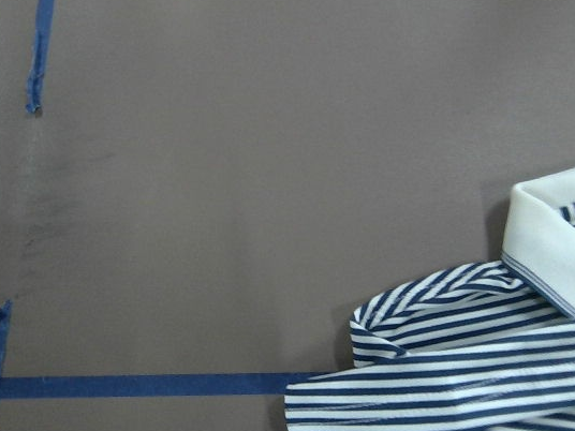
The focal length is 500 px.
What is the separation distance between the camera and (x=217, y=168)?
0.269 metres

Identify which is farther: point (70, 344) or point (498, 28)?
point (498, 28)

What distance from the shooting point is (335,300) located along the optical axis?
0.249 metres

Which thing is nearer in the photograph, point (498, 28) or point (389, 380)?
point (389, 380)

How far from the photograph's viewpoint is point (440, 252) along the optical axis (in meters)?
0.256

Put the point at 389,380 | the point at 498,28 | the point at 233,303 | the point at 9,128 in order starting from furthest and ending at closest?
the point at 498,28 → the point at 9,128 → the point at 233,303 → the point at 389,380

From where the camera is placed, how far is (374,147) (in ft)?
0.898

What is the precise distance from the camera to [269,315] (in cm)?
24.6

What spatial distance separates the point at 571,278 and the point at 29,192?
278 mm

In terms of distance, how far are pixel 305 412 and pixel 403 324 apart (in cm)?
6.3

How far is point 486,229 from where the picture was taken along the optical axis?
0.261 m

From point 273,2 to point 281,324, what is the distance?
0.622 feet

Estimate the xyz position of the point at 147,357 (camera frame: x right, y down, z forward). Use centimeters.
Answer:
(-6.8, 6.9, 23.9)

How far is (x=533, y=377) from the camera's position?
0.226 meters

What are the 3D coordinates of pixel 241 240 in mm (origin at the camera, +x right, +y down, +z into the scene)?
(-24, 13, 257)

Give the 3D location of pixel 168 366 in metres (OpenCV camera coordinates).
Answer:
(-0.057, 0.073, 0.238)

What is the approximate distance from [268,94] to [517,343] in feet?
0.592

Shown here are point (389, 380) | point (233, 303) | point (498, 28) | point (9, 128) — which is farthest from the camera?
point (498, 28)

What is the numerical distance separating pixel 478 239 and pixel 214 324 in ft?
0.465

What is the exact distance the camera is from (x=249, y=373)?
23.7 centimetres

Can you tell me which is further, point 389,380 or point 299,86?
point 299,86

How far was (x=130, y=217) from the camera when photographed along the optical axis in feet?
0.855

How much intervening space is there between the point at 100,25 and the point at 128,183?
0.104 m
